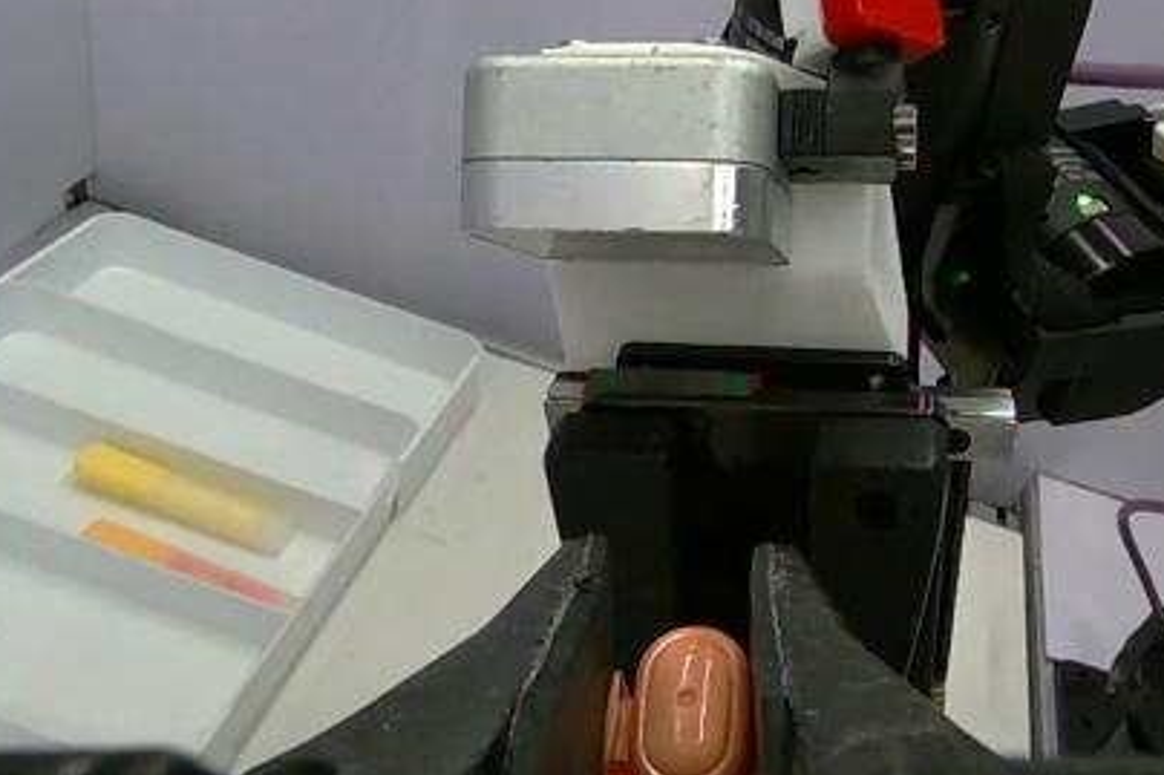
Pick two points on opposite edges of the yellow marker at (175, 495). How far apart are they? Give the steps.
Physical span ≈ 11.8 cm
Endpoints: (75, 459), (289, 536)
Span in the image = √((289 - 75)² + (536 - 459)²) = 227 px
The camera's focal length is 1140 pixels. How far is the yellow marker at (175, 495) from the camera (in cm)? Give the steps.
Depth = focal length × physical span / span in the image = 1140 × 11.8 / 227 = 59.3 cm
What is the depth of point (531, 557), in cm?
66.4
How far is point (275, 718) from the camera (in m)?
0.54
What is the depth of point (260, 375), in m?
0.68
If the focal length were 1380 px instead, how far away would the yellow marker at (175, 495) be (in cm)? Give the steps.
Depth = focal length × physical span / span in the image = 1380 × 11.8 / 227 = 71.7 cm
